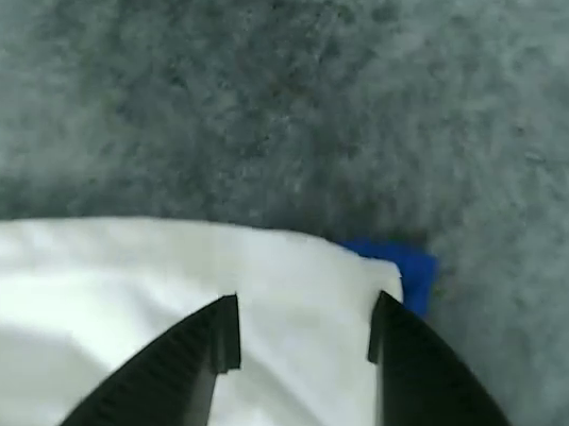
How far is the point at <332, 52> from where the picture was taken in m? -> 0.132
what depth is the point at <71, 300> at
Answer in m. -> 0.138
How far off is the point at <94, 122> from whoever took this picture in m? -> 0.136
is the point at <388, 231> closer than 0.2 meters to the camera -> Yes.
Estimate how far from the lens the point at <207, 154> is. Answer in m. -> 0.140
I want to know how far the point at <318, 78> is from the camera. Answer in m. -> 0.134
